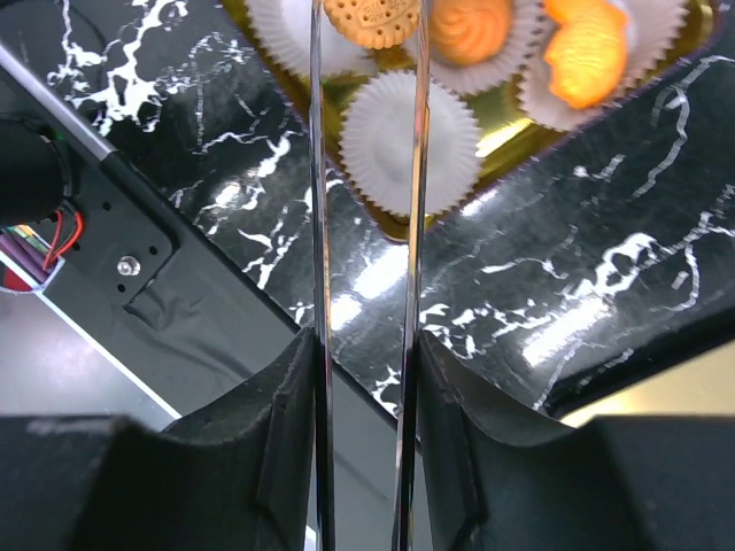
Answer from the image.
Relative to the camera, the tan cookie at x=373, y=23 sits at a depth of 19.4 cm.
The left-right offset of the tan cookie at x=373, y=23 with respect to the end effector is 0.3 cm to the right.
